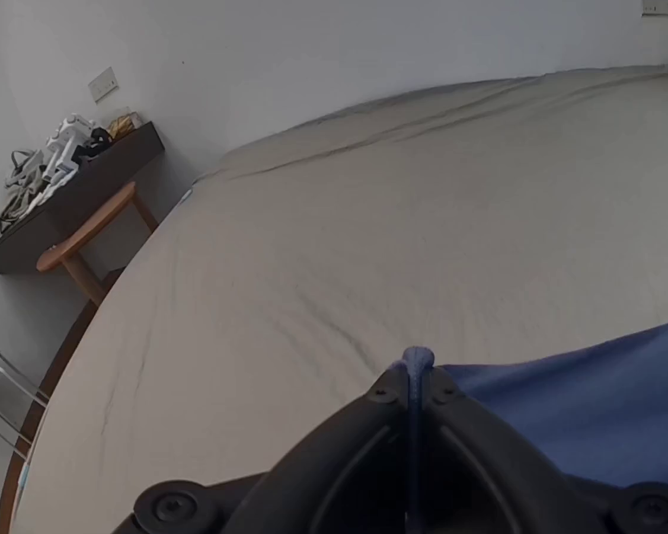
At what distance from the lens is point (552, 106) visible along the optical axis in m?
0.643

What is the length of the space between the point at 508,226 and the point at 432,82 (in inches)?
30.98

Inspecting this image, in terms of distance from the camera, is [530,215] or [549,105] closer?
[530,215]

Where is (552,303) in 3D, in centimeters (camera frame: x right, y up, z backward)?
(22.8, -4.5, -30.3)

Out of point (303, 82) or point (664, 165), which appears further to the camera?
point (303, 82)

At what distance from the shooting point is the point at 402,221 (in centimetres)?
51.3

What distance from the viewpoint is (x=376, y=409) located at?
89 millimetres

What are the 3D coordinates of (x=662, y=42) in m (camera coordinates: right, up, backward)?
(1.169, 0.823, -0.608)

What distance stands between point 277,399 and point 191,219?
631mm

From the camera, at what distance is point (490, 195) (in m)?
0.477

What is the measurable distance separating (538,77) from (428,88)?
37.6 centimetres

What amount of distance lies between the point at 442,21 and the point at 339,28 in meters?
0.331

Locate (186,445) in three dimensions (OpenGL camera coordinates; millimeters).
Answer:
(-184, -211, -350)

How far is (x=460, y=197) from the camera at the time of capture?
0.503 m

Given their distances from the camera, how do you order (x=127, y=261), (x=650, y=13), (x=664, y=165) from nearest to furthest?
1. (x=664, y=165)
2. (x=650, y=13)
3. (x=127, y=261)

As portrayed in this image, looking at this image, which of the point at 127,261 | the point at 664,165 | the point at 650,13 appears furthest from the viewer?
the point at 127,261

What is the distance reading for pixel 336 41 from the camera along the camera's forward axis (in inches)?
36.41

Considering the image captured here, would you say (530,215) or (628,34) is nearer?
(530,215)

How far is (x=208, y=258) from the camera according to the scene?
646 millimetres

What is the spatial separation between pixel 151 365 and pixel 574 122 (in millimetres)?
934

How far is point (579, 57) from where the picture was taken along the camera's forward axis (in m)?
0.773

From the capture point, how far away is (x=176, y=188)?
1.415 metres

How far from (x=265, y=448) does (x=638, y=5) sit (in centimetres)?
155.5
